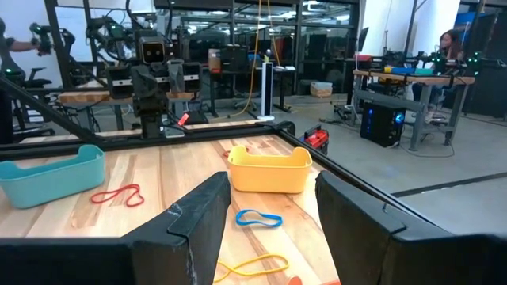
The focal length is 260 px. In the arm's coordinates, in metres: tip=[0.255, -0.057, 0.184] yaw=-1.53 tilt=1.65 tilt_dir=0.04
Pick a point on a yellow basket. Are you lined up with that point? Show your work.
Yellow basket: at (263, 173)
Spot straight below the gripper: below the image
Gap right in the image: about 0.010 m
Gap up in the image: about 0.324 m
Image right, in the arm's axes = (cos(yaw), sin(yaw)) = (cos(-1.53), sin(-1.53)) = (0.041, -0.999)
Image up, in the arm's axes = (-sin(yaw), cos(yaw)) = (0.999, 0.041)
Move = gap right * image right + gap up * image up = 0.010 * (0.041, -0.999) + 0.324 * (0.999, 0.041) = (0.324, 0.003) m
Target = tip + move = (0.255, -0.057) + (0.324, 0.003) = (0.579, -0.054) m
Distance to move = sqrt(0.324^2 + 0.003^2) = 0.324 m
Lined up (within 0.02 m)? 0.324 >= 0.02, so no
